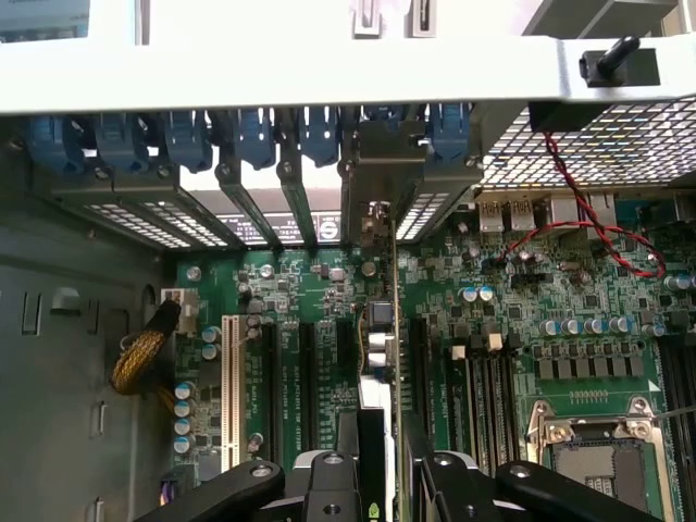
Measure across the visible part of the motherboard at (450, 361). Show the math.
Physical size ≈ 27.7 cm
Edge pixels: (176, 346), (664, 374)
Size in the image = sqrt((664 - 176)^2 + (374 - 346)^2) = 489 px
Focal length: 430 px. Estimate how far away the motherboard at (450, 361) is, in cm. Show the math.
Depth = focal length * physical size / size in the image = 430 * 27.7 / 489 = 24.4 cm
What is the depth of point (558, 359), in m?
0.24
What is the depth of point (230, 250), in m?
0.25
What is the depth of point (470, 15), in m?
0.29
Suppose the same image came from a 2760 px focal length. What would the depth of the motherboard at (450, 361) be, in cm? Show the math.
Depth = focal length * physical size / size in the image = 2760 * 27.7 / 489 = 156.3 cm
